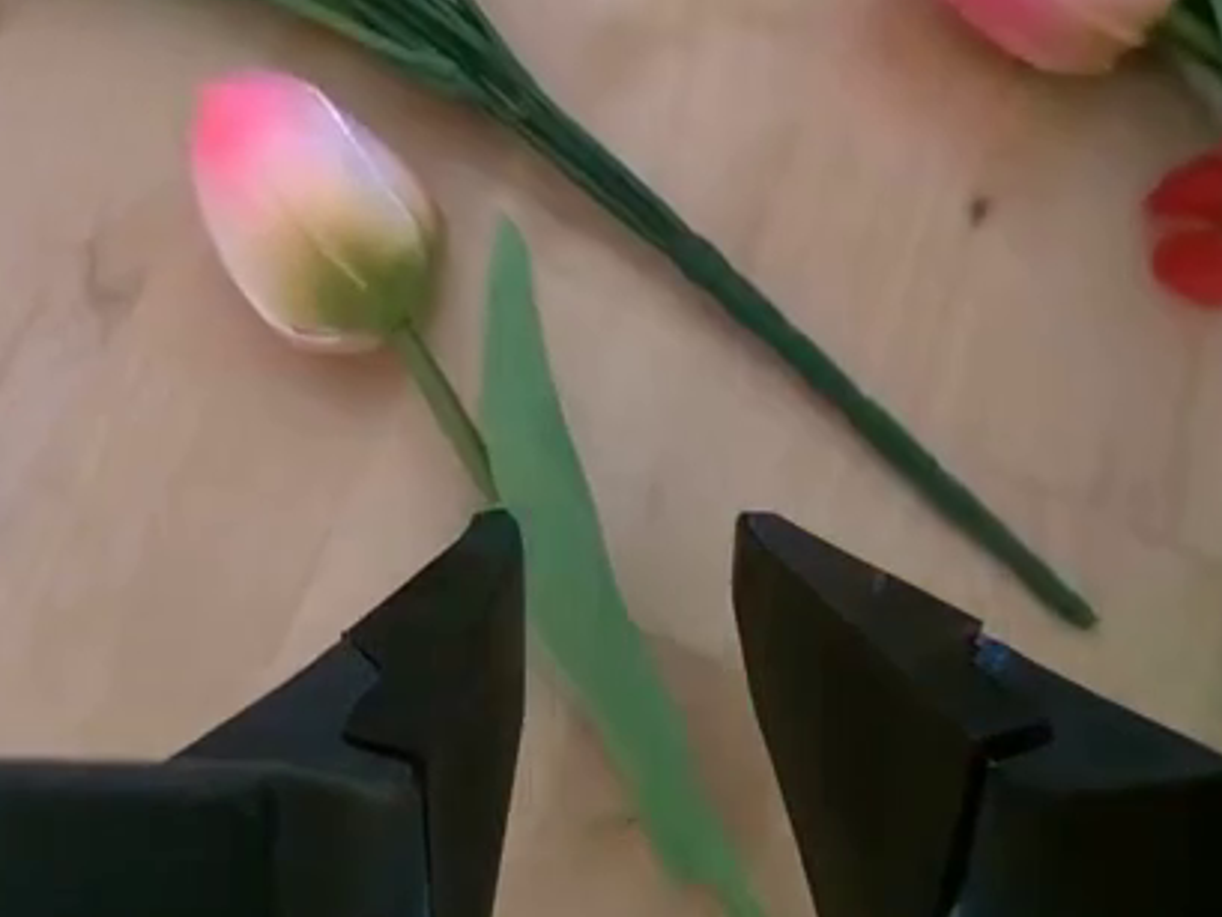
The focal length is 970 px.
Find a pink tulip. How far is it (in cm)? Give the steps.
Position in the image: (315, 210)
Edges: (204, 94), (405, 323)
Span in the image = sqrt((405 - 204)^2 + (323 - 94)^2) = 305 px
Physical span ≈ 4.6 cm
Distance = focal length * physical span / span in the image = 970 * 4.6 / 305 = 14.6 cm
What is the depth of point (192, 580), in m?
0.149
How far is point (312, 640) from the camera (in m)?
0.148
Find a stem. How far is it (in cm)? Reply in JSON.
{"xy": [428, 377], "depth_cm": 15.9}
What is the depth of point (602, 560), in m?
0.150
